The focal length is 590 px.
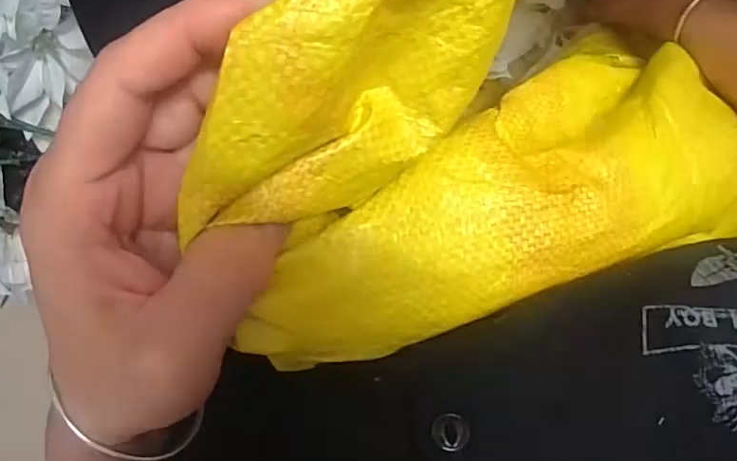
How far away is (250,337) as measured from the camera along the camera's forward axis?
168 millimetres

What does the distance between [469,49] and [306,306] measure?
0.280 ft

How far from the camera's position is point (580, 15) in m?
0.477

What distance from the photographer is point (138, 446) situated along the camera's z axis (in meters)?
0.205

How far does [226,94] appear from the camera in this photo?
12.7 centimetres

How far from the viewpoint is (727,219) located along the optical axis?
0.281 meters

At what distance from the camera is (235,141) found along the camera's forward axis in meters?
0.133

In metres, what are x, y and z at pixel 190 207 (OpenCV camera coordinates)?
(-0.045, -0.005, 0.141)

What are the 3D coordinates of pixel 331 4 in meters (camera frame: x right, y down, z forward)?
(-0.009, -0.049, 0.122)

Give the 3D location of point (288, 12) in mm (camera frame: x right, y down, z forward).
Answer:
(-19, -47, 121)

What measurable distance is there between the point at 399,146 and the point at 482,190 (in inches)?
1.40

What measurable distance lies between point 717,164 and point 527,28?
12.00 inches

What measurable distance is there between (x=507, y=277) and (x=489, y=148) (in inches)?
1.72

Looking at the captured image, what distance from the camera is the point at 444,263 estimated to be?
0.586ft

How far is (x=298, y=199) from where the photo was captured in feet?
0.505

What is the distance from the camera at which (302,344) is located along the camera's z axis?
0.565ft
